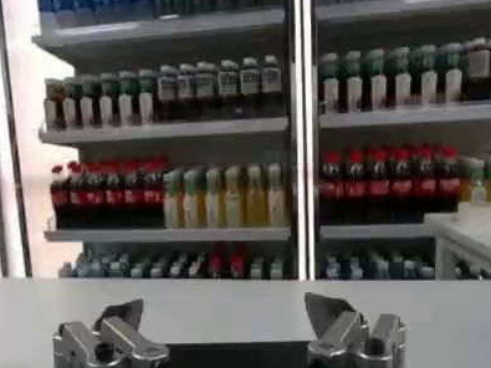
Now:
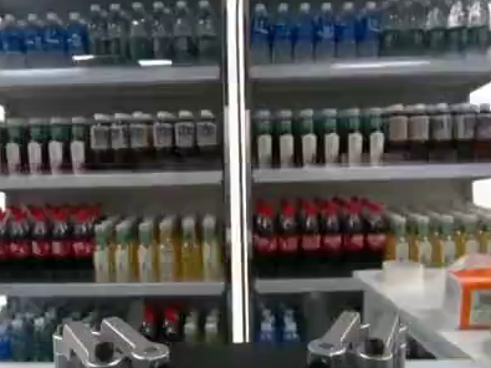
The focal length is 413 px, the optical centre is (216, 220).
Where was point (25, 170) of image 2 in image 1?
[97, 124]
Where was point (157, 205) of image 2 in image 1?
[224, 154]
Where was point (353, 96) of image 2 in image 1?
[427, 34]
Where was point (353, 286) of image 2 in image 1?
[423, 232]
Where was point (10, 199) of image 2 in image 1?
[85, 152]
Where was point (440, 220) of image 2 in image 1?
out of view
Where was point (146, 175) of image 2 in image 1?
[212, 124]
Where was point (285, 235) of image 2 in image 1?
[352, 181]
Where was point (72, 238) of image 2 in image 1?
[142, 187]
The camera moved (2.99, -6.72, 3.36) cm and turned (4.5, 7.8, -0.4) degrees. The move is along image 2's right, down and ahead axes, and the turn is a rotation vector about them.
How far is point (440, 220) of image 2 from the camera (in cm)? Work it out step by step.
Match in image 1: out of view, so can't triangulate
Depth: about 132.8 cm
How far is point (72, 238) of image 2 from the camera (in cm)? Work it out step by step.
Match in image 1: (142, 187)
Lens distortion: small
With the camera's turn undone = (142, 187) rotated by (-4.5, -7.8, 0.4) degrees = (83, 218)
Shift in y = 218 - 238 = -20 px
Pixels from centre = 218 - 220 = -2 px
Depth = (focal length * move down - pixels from centre * move ahead) / shift = (413 * (-6.72) - (-2) * 3.36) / (-20) = (-2775.36 - (-6.72)) / (-20) = -2768.64 / (-20) = 138.4 cm
